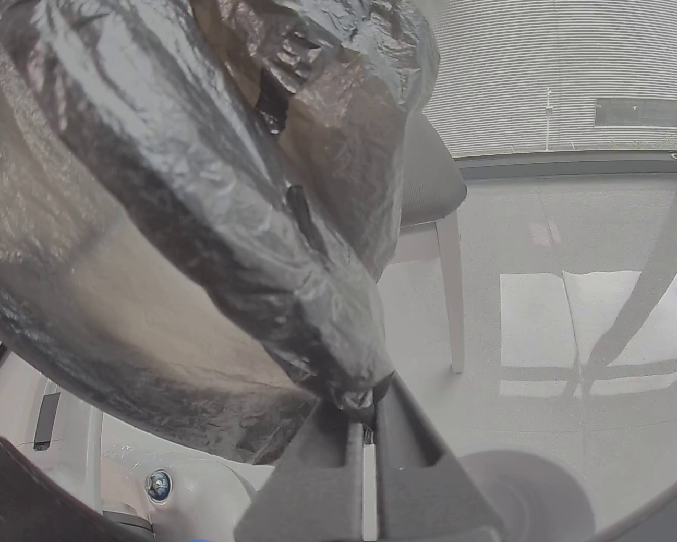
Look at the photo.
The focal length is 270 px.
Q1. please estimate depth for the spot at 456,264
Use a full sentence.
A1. In this image, the depth of the spot at 456,264 is roughly 32.2 centimeters.

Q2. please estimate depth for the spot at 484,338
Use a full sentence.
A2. In this image, the depth of the spot at 484,338 is roughly 55.4 centimeters.

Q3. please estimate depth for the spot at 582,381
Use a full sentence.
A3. In this image, the depth of the spot at 582,381 is roughly 39.7 centimeters.

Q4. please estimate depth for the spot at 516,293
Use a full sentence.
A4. In this image, the depth of the spot at 516,293 is roughly 59.3 centimeters.

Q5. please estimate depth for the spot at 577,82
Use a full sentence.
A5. In this image, the depth of the spot at 577,82 is roughly 58.5 centimeters.

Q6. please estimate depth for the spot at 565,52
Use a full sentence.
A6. In this image, the depth of the spot at 565,52 is roughly 53.4 centimeters.

